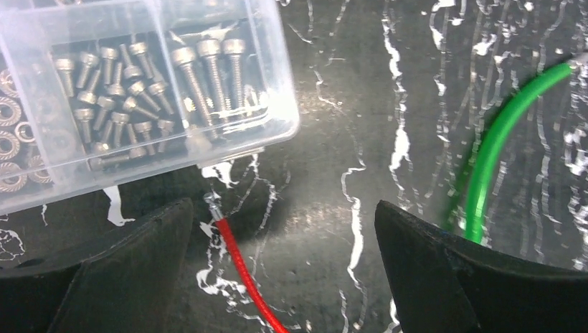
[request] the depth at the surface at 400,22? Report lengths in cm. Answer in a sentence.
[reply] The distance between the lens and the surface at 400,22 is 20.4cm.
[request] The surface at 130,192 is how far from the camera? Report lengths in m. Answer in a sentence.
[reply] The surface at 130,192 has a depth from the camera of 0.159m.
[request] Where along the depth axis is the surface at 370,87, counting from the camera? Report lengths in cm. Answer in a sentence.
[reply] The estimated depth of the surface at 370,87 from the camera is 20.1cm.
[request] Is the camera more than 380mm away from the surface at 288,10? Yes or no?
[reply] No.
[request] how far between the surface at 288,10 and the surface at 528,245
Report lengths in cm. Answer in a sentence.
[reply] distance from the surface at 288,10 to the surface at 528,245 is roughly 27.3cm
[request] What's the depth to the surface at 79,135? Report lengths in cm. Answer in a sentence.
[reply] The estimated depth of the surface at 79,135 from the camera is 14.5cm.
